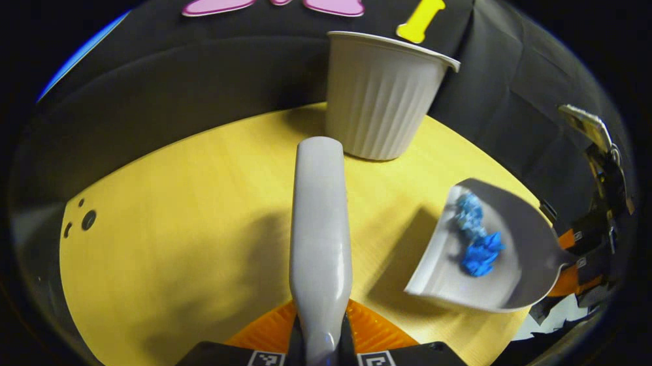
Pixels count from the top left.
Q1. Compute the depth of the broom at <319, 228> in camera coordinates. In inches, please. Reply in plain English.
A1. 4.6 inches.

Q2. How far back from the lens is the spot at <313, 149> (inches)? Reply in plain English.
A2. It's about 6.0 inches away.

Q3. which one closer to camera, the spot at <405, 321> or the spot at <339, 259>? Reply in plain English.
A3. The nearer one is the spot at <339, 259>.

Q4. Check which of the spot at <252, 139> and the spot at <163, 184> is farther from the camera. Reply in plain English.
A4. The spot at <252, 139> lies farther out.

